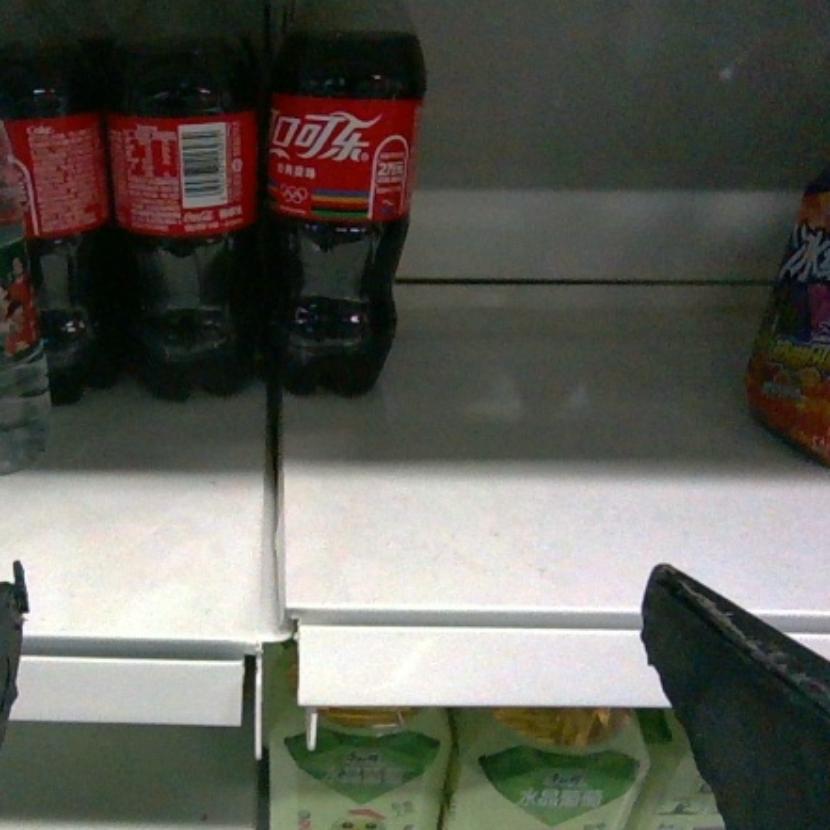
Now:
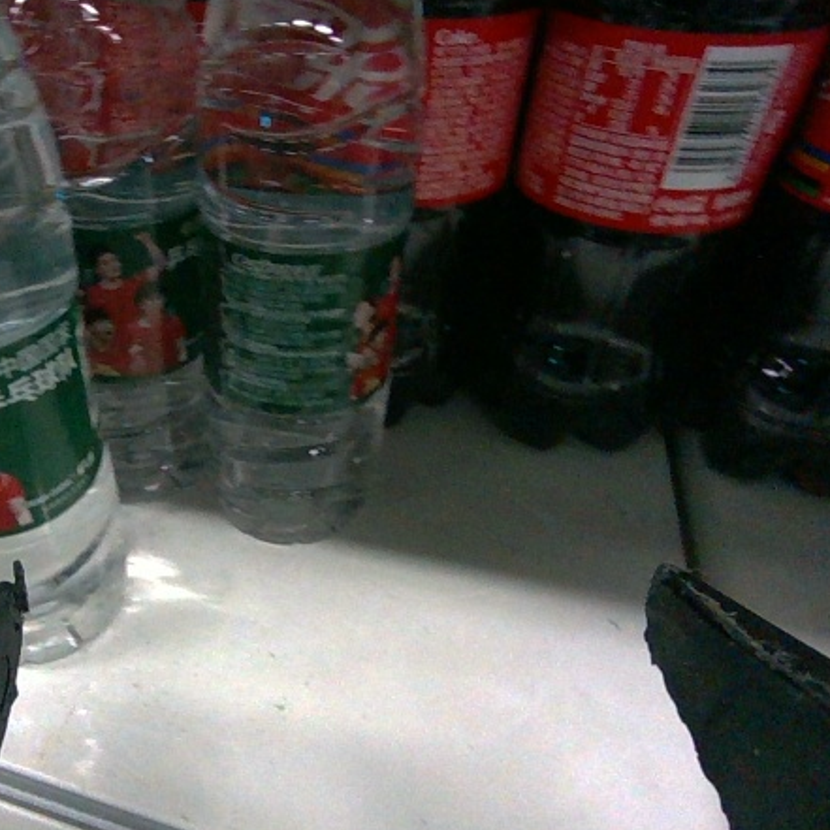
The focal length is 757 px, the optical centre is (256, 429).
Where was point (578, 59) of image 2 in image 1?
[119, 138]
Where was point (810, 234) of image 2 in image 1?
[286, 231]
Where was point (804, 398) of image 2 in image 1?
[321, 330]
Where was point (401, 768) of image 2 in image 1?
[61, 575]
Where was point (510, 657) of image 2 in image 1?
[141, 510]
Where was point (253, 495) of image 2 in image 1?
out of view
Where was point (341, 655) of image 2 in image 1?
[25, 528]
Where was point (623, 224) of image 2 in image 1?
[171, 232]
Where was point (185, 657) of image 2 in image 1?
out of view
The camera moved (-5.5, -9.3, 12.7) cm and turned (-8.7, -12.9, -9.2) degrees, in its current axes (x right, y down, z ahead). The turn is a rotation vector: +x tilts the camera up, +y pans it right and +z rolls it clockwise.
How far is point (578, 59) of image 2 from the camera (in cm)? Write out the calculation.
Same point in image 1: (119, 138)
Lens distortion: small
With the camera's turn undone = (119, 138) rotated by (8.7, 12.9, 9.2) degrees = (348, -6)
Shift in x = 348 - 578 = -230 px
Pixels from centre = 348 - 256 = 92 px
Depth = (focal length · move right - pixels from centre · move ahead) / shift = (757 · (-5.5) - 92 · 12.7) / (-230) = (-4163.5 - 1168.4) / (-230) = -5331.9 / (-230) = 23.2 cm
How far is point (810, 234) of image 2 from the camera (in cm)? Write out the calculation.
Same point in image 1: (286, 231)
Lens distortion: small
With the camera's turn undone = (286, 231) rotated by (8.7, 12.9, 9.2) degrees = (512, 114)
Shift in x = 512 - 810 = -298 px
Pixels from centre = 512 - 256 = 256 px
Depth = (focal length · move right - pixels from centre · move ahead) / shift = (757 · (-5.5) - 256 · 12.7) / (-298) = (-4163.5 - 3251.2) / (-298) = -7414.7 / (-298) = 24.9 cm
